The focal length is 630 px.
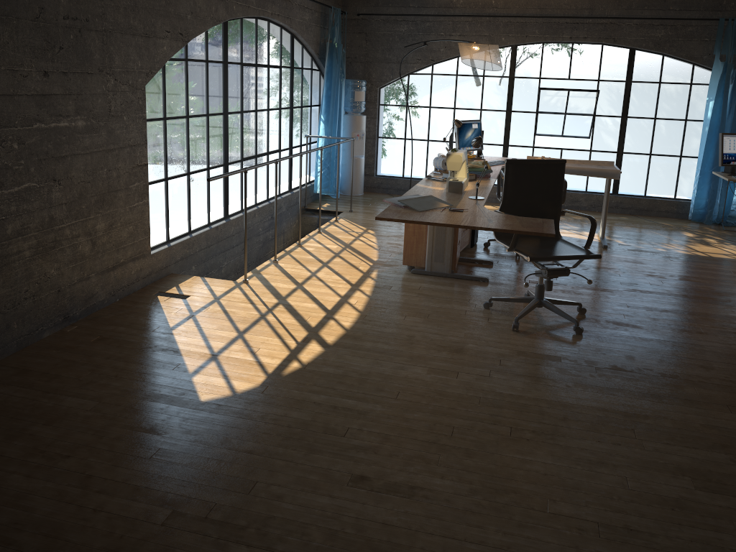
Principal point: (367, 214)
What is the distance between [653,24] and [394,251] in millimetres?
4273

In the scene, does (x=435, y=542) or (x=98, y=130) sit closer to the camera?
(x=435, y=542)

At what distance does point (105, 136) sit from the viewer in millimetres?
3883

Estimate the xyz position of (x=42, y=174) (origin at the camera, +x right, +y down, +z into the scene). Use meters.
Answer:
(-1.75, -0.22, 3.42)

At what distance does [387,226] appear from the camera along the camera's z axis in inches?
258

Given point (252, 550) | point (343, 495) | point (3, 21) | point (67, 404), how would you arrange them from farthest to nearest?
point (3, 21) → point (67, 404) → point (343, 495) → point (252, 550)

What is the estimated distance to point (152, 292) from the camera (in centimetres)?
432

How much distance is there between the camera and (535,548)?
208 cm

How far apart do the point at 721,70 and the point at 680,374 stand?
196 inches

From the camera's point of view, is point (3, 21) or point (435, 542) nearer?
point (435, 542)

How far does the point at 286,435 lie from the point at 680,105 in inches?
687

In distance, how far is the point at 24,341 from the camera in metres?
3.40

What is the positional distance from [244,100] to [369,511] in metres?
31.0

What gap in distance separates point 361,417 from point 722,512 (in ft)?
4.68

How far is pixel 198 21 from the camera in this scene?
15.8 ft

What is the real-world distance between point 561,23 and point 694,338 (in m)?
4.72

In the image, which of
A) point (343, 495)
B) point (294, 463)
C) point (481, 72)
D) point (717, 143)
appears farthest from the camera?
point (481, 72)

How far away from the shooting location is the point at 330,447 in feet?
8.53

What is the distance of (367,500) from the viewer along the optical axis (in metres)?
2.28

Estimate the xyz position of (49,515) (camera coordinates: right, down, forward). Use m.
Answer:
(-1.07, 1.02, 2.14)

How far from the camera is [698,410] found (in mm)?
3021

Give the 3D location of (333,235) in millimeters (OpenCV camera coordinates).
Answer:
(-328, 202, 6101)

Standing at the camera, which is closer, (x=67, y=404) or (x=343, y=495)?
(x=343, y=495)
